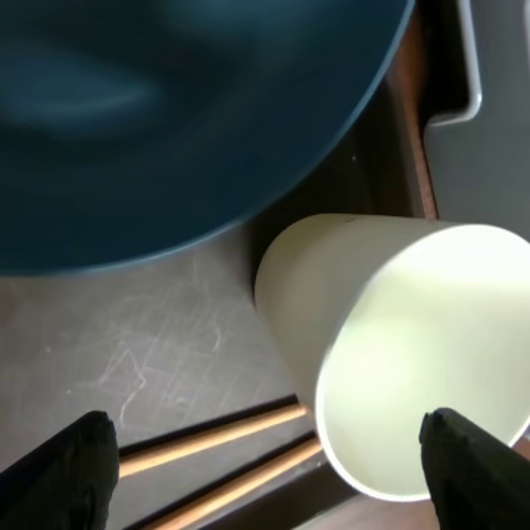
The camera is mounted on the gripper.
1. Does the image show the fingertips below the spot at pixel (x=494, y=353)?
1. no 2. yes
2
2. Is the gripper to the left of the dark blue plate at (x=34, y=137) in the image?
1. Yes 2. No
2
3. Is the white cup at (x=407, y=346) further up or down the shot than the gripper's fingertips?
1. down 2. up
2
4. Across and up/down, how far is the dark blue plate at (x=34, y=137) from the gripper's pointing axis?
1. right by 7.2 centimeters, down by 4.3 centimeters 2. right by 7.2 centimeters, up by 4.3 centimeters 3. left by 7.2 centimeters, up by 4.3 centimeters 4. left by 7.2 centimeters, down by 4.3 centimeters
3
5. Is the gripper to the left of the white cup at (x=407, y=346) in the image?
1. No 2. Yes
2
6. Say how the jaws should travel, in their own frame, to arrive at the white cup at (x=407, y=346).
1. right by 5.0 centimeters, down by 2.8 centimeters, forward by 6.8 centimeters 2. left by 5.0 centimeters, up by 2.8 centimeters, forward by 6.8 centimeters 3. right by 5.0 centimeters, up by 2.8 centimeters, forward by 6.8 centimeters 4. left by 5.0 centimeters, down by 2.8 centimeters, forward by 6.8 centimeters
1
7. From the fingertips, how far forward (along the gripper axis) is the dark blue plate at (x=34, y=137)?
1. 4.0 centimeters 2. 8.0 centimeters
2
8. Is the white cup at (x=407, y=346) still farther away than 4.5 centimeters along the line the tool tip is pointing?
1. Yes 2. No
1
